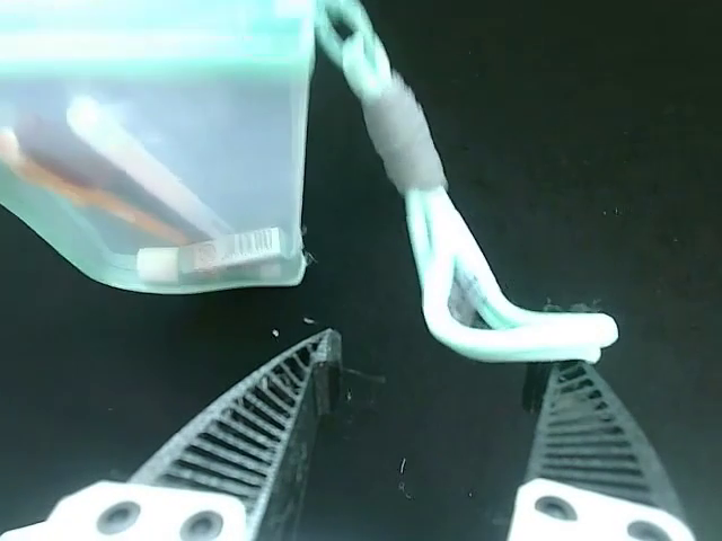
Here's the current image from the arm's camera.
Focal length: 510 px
As the crow flies, pixel (533,20) to the black table at pixel (632,169) is 0.13 meters.
As the crow flies, pixel (425,407) to pixel (568,36) is 0.26 meters.
As the crow flies, pixel (45,476) to pixel (552,152) is 0.39 meters.
As the crow flies, pixel (514,286) to pixel (476,467) is 0.11 meters.
Between pixel (425,407) and pixel (533,20), the nearer to the camera turns out to be pixel (425,407).
Relative to the camera, pixel (514,286) sits at a depth of 0.31 meters.
